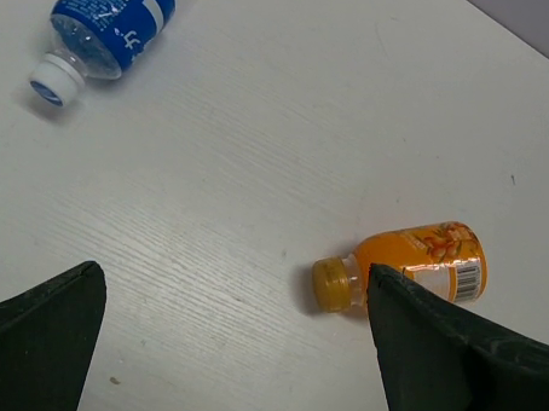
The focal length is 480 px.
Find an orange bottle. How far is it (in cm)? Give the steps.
Position in the image: (441, 255)
Edge pixels: (312, 273), (485, 260)
Size in pixels = √((485 - 312)² + (273 - 260)²) = 173 px
Actual size ≈ 12.5 cm
Distance from the camera = focal length · actual size / size in pixels = 480 · 12.5 / 173 = 34.7 cm
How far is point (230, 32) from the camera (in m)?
0.40
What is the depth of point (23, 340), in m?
0.10
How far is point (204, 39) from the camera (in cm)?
39.5
